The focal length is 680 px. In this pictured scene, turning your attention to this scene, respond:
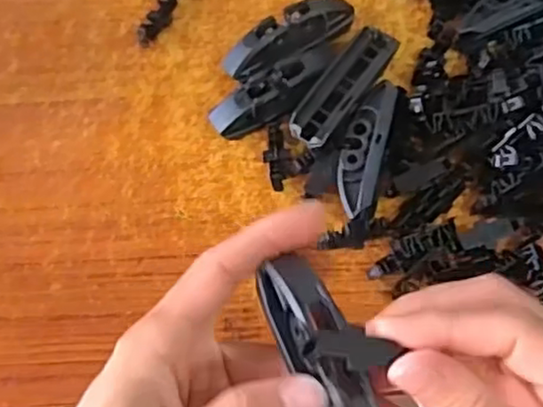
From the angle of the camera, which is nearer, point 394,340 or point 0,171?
point 394,340

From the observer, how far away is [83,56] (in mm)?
360

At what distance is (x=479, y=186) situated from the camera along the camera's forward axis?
33.6 cm

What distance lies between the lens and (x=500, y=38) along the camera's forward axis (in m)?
0.361

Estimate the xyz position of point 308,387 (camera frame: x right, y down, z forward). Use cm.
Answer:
(1.2, 5.8, 21.4)

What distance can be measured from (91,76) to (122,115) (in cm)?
2.8

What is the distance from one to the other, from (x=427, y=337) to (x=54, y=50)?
0.841 ft

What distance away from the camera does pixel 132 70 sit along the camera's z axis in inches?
14.03

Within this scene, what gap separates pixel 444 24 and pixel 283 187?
0.121 m

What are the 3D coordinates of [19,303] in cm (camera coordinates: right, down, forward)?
(-12.1, 4.8, 31.8)

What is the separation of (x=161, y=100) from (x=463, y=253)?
0.169 metres

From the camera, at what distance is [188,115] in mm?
350

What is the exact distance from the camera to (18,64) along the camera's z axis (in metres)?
0.356

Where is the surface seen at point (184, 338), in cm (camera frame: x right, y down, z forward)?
(-2.9, 4.5, 22.5)

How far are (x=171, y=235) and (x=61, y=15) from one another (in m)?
0.140

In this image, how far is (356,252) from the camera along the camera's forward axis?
327 mm

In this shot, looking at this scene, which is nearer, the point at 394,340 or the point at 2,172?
the point at 394,340

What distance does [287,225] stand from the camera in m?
0.234

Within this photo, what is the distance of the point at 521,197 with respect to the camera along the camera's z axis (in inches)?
13.10

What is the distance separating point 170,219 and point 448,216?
13.6 cm

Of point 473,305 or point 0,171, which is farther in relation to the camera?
point 0,171
